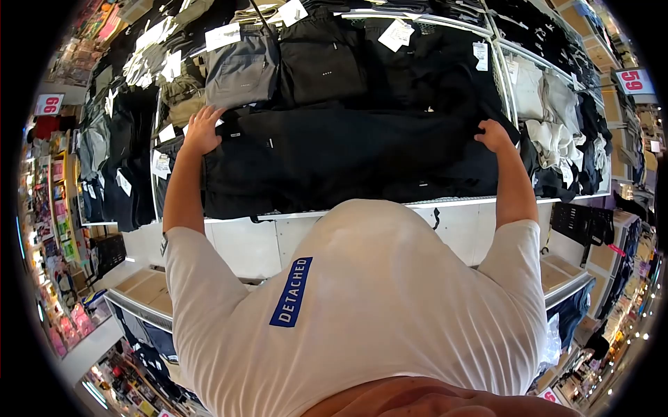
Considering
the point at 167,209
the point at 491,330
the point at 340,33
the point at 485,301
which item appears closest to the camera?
the point at 491,330

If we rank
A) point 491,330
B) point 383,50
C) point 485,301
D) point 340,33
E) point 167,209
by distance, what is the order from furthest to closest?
point 383,50 → point 340,33 → point 167,209 → point 485,301 → point 491,330

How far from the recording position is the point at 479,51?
1.758 ft

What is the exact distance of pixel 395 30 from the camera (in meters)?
0.543

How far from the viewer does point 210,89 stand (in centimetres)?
54.0

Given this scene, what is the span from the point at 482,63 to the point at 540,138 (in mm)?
364

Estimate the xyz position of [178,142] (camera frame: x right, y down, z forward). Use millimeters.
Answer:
(-573, -218, 553)

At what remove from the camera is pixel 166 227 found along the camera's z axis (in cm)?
29.1

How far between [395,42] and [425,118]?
31.4 centimetres

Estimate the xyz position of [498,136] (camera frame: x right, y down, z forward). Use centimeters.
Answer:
(40.0, -17.9, 43.0)

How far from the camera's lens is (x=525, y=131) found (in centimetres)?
57.9

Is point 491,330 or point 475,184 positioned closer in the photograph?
point 491,330

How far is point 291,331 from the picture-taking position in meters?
0.201

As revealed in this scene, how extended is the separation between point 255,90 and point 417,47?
55.6 cm

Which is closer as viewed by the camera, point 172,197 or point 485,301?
point 485,301

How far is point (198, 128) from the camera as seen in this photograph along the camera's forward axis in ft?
1.385

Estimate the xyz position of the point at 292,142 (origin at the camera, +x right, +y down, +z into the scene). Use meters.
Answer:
(-0.141, -0.170, 0.549)

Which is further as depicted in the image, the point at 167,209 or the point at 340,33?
the point at 340,33

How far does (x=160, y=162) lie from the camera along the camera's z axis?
561 millimetres

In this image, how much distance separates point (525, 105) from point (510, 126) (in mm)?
228

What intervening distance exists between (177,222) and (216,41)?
591 mm

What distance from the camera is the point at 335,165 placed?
60.0 centimetres

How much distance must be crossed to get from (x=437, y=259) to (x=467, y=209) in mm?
1414
